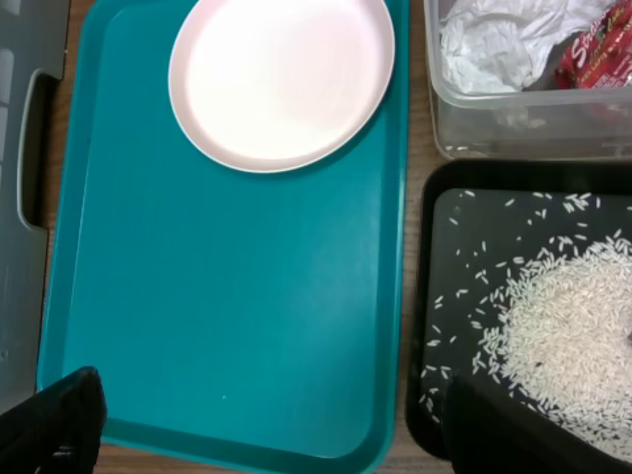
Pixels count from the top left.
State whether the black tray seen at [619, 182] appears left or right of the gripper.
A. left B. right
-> B
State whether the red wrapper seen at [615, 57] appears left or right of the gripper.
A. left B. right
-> B
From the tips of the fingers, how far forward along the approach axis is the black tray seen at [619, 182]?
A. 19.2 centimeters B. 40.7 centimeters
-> A
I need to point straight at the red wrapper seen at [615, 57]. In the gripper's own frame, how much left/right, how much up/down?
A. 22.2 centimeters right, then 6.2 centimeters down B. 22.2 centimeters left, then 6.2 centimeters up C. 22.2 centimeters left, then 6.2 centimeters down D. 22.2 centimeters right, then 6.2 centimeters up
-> D
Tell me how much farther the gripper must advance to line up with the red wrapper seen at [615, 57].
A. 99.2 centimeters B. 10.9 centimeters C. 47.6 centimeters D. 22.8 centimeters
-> D
